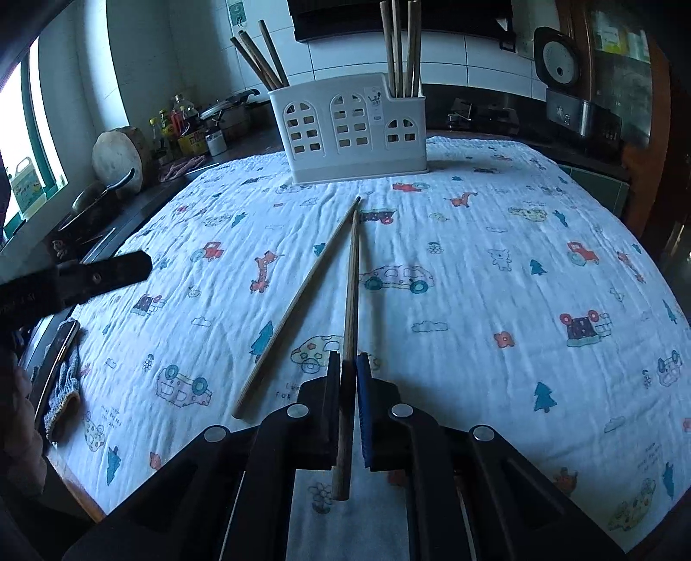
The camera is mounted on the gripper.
From where this photo was taken, how far away is the surface at (474, 437)? In cm, please. No need to be exact.
I'd say 6 centimetres.

What depth would a depth sensor at the camera report for the surface at (256, 115)? In cm, please. No need to be exact.
Roughly 96 centimetres from the viewpoint.

Let me know the depth of the surface at (189, 422). In cm, please. No need to be exact.
Roughly 13 centimetres from the viewpoint.

Which is the more faraway one, the surface at (270, 442) or the surface at (373, 187)?
The more distant is the surface at (373, 187).

